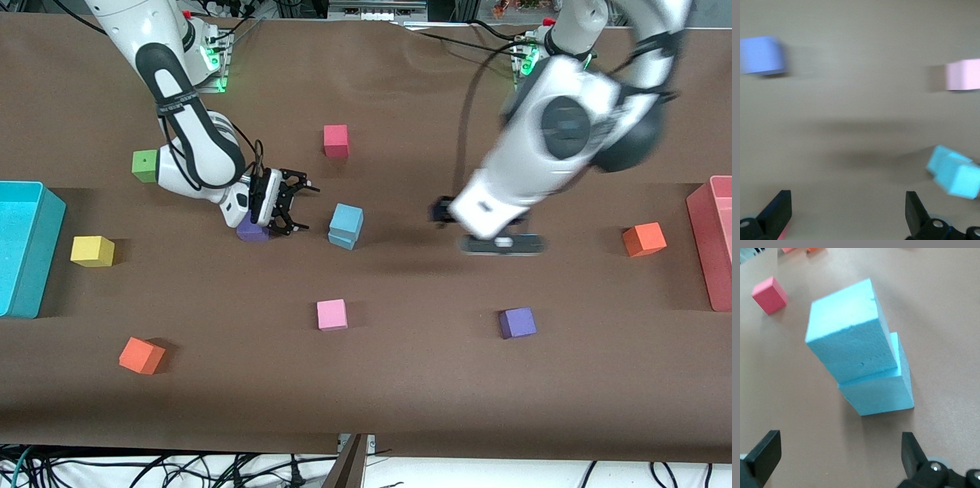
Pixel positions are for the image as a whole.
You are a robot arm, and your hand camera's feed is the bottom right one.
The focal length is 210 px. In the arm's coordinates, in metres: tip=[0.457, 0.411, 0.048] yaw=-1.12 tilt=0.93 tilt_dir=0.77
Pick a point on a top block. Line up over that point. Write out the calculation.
Top block: at (847, 331)
Going straight down, the gripper lands at: (867, 457)
Offset right in the image ≈ 0.031 m, after correcting for the viewing angle (in raw pixels, the point is left of the landing spot)
Offset up in the image ≈ 0.048 m
Image right, in the arm's axes = (cos(yaw), sin(yaw)) = (cos(-1.12), sin(-1.12)) = (0.436, -0.900)
Image up, in the arm's axes = (-sin(yaw), cos(yaw)) = (0.900, 0.436)
Move = offset right × image right + offset up × image up = 0.031 × (0.436, -0.900) + 0.048 × (0.900, 0.436) = (0.057, -0.007) m
Goal = tip + move = (0.457, 0.411) + (0.057, -0.007) = (0.514, 0.404) m
Distance to move = √(0.057² + (-0.007)²) = 0.057 m
Already lined up (within 0.02 m)? 0.057 ≥ 0.02, so no
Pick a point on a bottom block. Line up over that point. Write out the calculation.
Bottom block: at (879, 387)
Going straight down, the gripper lands at: (867, 457)
Offset right in the image ≈ 0.032 m
Offset up in the image ≈ 0.046 m
Image right, in the arm's axes = (cos(yaw), sin(yaw)) = (cos(-1.12), sin(-1.12)) = (0.436, -0.900)
Image up, in the arm's axes = (-sin(yaw), cos(yaw)) = (0.900, 0.436)
Move = offset right × image right + offset up × image up = 0.032 × (0.436, -0.900) + 0.046 × (0.900, 0.436) = (0.055, -0.009) m
Goal = tip + move = (0.457, 0.411) + (0.055, -0.009) = (0.512, 0.402) m
Distance to move = √(0.055² + (-0.009)²) = 0.056 m
Already lined up (within 0.02 m)? 0.056 ≥ 0.02, so no
